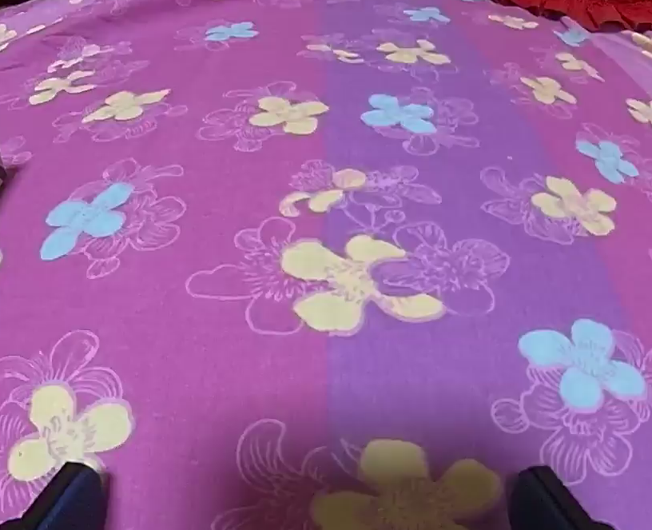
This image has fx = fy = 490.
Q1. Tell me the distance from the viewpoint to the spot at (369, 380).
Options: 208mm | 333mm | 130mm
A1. 130mm

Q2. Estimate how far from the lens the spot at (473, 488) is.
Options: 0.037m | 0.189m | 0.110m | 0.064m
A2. 0.110m

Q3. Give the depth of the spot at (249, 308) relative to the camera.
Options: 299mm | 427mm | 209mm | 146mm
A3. 146mm

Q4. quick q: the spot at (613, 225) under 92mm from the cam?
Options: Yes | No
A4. No

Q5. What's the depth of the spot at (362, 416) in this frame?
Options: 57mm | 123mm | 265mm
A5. 123mm

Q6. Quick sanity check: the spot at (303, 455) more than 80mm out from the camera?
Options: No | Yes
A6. Yes

